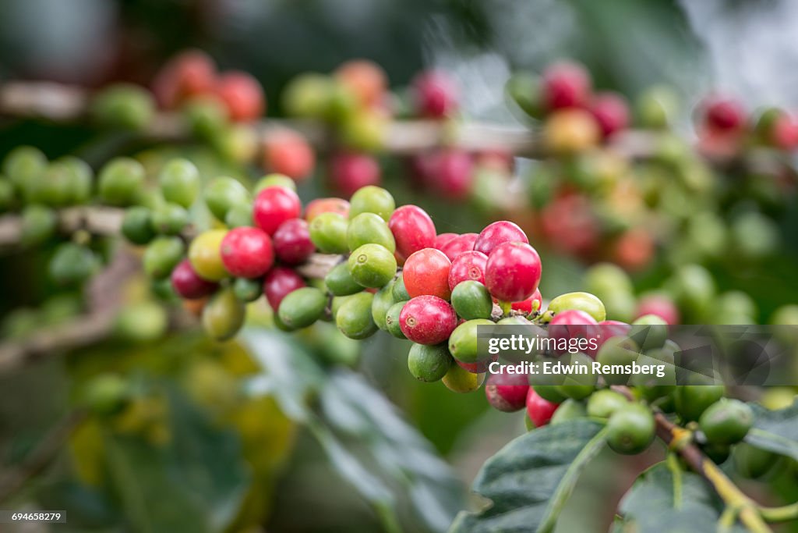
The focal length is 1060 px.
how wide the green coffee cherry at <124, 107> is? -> Just about 1.0 centimetres.
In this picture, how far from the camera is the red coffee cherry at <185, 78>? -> The camera is 25.7 centimetres from the red coffee cherry at <185, 78>.
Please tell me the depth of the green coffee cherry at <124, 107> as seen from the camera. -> 24.0 centimetres from the camera.
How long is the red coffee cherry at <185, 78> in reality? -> Looks like 1.7 centimetres.
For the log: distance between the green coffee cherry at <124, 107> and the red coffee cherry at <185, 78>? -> I get 2.2 centimetres.
